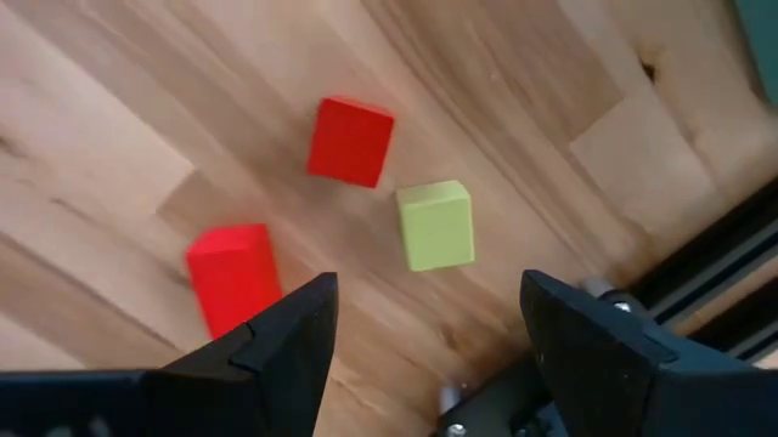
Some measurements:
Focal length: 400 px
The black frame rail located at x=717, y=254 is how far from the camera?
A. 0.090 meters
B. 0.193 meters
B. 0.193 meters
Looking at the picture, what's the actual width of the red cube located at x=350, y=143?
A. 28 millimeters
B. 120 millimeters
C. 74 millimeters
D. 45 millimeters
A. 28 millimeters
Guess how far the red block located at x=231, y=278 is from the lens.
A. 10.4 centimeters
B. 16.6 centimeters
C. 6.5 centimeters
B. 16.6 centimeters
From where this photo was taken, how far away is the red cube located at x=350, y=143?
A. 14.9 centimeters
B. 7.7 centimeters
A. 14.9 centimeters
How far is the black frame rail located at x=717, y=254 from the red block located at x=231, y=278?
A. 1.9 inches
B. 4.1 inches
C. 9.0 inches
C. 9.0 inches
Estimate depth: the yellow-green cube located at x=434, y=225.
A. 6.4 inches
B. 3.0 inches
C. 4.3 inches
A. 6.4 inches
